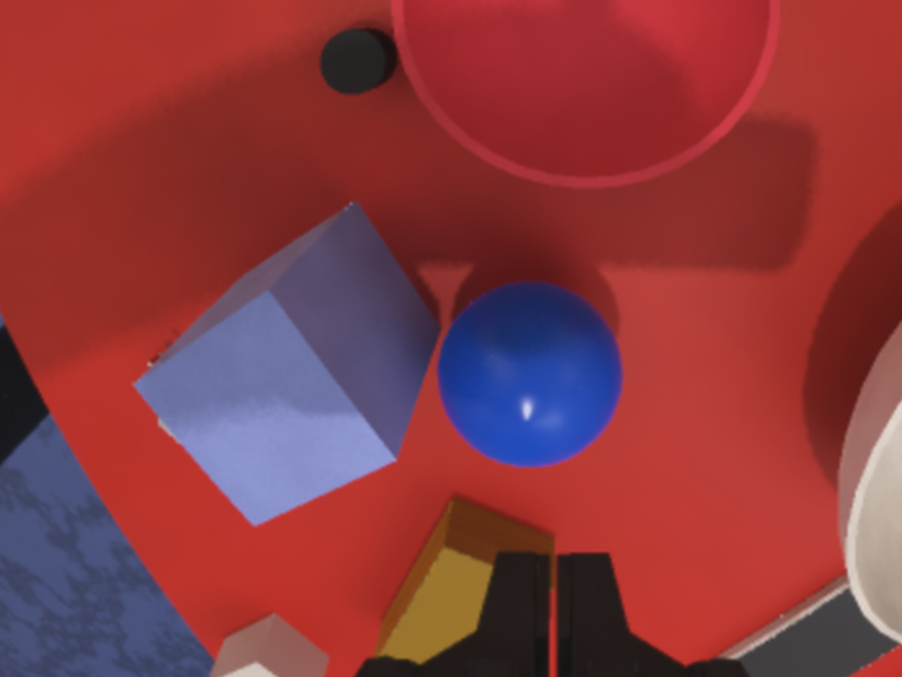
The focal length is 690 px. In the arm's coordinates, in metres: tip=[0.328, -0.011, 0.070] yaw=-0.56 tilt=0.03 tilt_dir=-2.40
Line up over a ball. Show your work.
Ball: pixel (530, 374)
Spot straight below the gripper: (556, 361)
Offset right in the picture ≈ -0.006 m
Offset up in the picture ≈ -0.003 m
Picture right, in the arm's axes = (cos(yaw), sin(yaw)) = (cos(-0.56), sin(-0.56)) = (0.847, -0.531)
Picture up, in the arm's axes = (-sin(yaw), cos(yaw)) = (0.531, 0.847)
Move = offset right × picture right + offset up × picture up = -0.006 × (0.847, -0.531) + (-0.003) × (0.531, 0.847) = (-0.007, 0.001) m
Goal = tip + move = (0.328, -0.011) + (-0.007, 0.001) = (0.321, -0.010) m
Length of the move = √((-0.007)² + 0.001²) = 0.007 m
Lined up before the move (within 0.02 m)? 0.007 < 0.02, so yes
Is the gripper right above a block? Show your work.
Block: pixel (299, 369)
Spot straight below the gripper: (556, 361)
Offset right in the picture ≈ -0.060 m
Offset up in the picture ≈ 0.012 m
Picture right, in the arm's axes = (cos(yaw), sin(yaw)) = (cos(-0.56), sin(-0.56)) = (0.847, -0.531)
Picture up, in the arm's axes = (-sin(yaw), cos(yaw)) = (0.531, 0.847)
Move = offset right × picture right + offset up × picture up = -0.060 × (0.847, -0.531) + 0.012 × (0.531, 0.847) = (-0.044, 0.042) m
Goal = tip + move = (0.328, -0.011) + (-0.044, 0.042) = (0.284, 0.031) m
Length of the move = √((-0.044)² + 0.042²) = 0.061 m
Lined up (within 0.02 m)? 0.061 ≥ 0.02, so no
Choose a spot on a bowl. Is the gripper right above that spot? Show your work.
Bowl: pixel (587, 45)
Spot straight below the gripper: (556, 361)
Offset right in the picture ≈ 0.009 m
Offset up in the picture ≈ 0.080 m
Picture right, in the arm's axes = (cos(yaw), sin(yaw)) = (cos(-0.56), sin(-0.56)) = (0.847, -0.531)
Picture up, in the arm's axes = (-sin(yaw), cos(yaw)) = (0.531, 0.847)
Move = offset right × picture right + offset up × picture up = 0.009 × (0.847, -0.531) + 0.080 × (0.531, 0.847) = (0.050, 0.063) m
Goal = tip + move = (0.328, -0.011) + (0.050, 0.063) = (0.378, 0.052) m
Length of the move = √(0.050² + 0.063²) = 0.080 m
Lined up (within 0.02 m)? 0.080 ≥ 0.02, so no
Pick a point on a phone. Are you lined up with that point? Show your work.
Phone: pixel (809, 647)
Spot straight below the gripper: (556, 361)
Offset right in the picture ≈ 0.126 m
Offset up in the picture ≈ -0.180 m
Picture right, in the arm's axes = (cos(yaw), sin(yaw)) = (cos(-0.56), sin(-0.56)) = (0.847, -0.531)
Picture up, in the arm's axes = (-sin(yaw), cos(yaw)) = (0.531, 0.847)
Move = offset right × picture right + offset up × picture up = 0.126 × (0.847, -0.531) + (-0.180) × (0.531, 0.847) = (0.011, -0.219) m
Goal = tip + move = (0.328, -0.011) + (0.011, -0.219) = (0.339, -0.230) m
Length of the move = √(0.011² + (-0.219)²) = 0.219 m
Lined up (within 0.02 m)? 0.219 ≥ 0.02, so no
